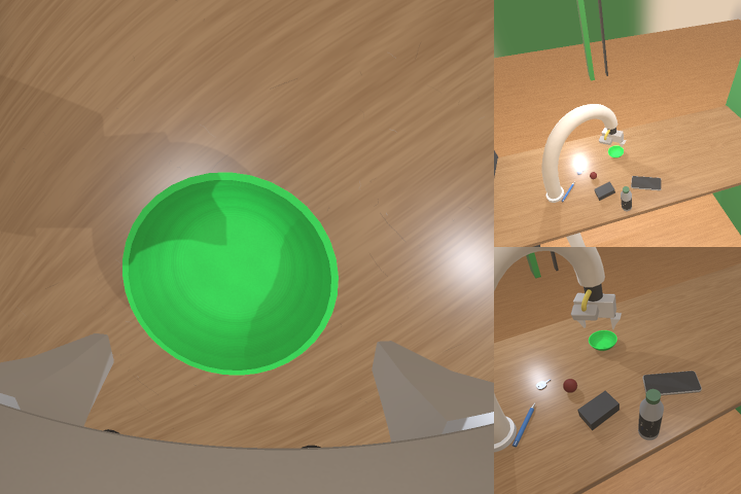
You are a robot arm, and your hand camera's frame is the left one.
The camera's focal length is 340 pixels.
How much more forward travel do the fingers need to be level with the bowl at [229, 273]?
6.6 centimetres.
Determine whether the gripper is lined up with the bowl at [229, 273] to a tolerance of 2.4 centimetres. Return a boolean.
True
